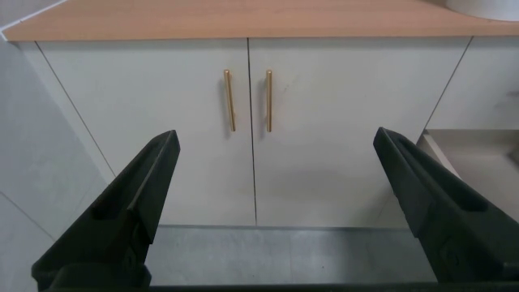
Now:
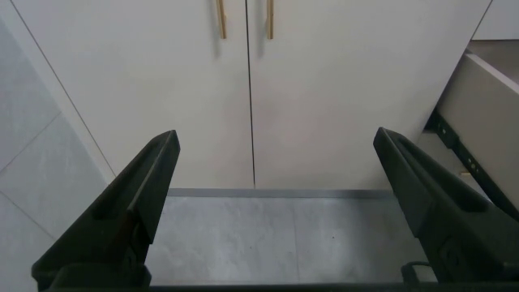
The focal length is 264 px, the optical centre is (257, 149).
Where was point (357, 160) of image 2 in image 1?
[342, 206]
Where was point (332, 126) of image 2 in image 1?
[321, 183]
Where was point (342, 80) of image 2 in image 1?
[327, 153]
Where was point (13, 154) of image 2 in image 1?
[68, 215]
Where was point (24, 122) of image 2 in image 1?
[75, 187]
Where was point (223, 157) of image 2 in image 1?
[230, 204]
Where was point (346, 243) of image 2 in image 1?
[334, 273]
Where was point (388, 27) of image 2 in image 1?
[362, 120]
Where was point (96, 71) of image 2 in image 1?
[130, 146]
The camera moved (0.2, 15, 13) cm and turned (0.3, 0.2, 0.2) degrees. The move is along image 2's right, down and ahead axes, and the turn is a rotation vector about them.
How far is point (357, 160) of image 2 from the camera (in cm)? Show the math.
Match in image 1: (342, 206)
Lens distortion: small
Without the rotation = (342, 206) rotated by (-0.3, -0.2, -0.2) degrees = (341, 207)
Parallax in y = 207 − 160 = 47 px
Pixels from centre = 207 − 149 = 58 px
Depth = (focal length × move down − pixels from centre × move ahead) ÷ parallax = (264 × 15 − 58 × 13) ÷ 47 = (3960 − 754) ÷ 47 = 3206 ÷ 47 = 68.2 cm
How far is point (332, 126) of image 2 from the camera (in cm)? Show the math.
Match in image 1: (321, 183)
Lens distortion: small
Without the rotation = (321, 183) rotated by (-0.3, -0.2, -0.2) degrees = (320, 184)
Parallax in y = 184 − 126 = 58 px
Pixels from centre = 184 − 149 = 35 px
Depth = (focal length × move down − pixels from centre × move ahead) ÷ parallax = (264 × 15 − 35 × 13) ÷ 58 = (3960 − 455) ÷ 58 = 3505 ÷ 58 = 60.4 cm
